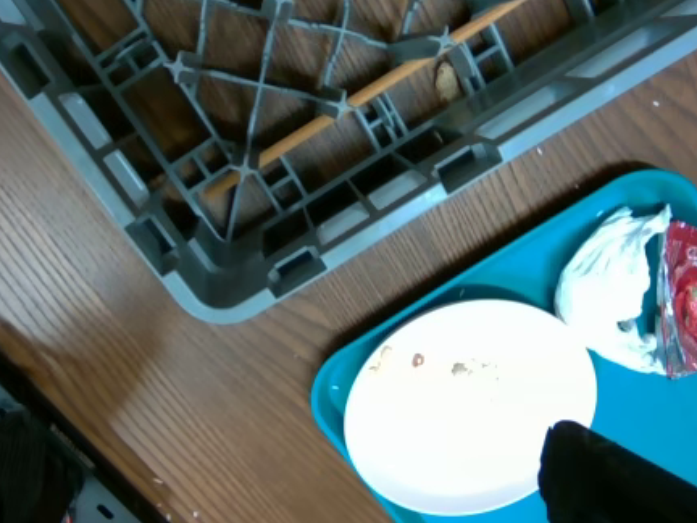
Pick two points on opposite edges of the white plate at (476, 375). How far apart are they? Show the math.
Real span ≈ 18.6 cm
Edges: (389, 500), (544, 312)
Span in the image = √((544 − 389)² + (500 − 312)²) = 244 px
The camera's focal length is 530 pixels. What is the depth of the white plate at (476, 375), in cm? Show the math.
Depth = focal length × real span / span in the image = 530 × 18.6 / 244 = 40.4 cm
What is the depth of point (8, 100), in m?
0.314
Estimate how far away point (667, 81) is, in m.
0.334
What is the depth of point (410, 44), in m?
0.294
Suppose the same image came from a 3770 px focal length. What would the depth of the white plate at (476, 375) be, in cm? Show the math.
Depth = focal length × real span / span in the image = 3770 × 18.6 / 244 = 287.4 cm
